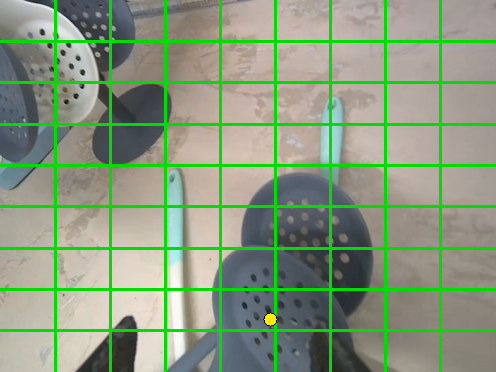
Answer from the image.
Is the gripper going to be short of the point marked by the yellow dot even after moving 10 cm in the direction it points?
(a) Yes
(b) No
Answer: (b)
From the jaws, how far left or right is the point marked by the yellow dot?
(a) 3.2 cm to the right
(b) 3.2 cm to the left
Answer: (a)
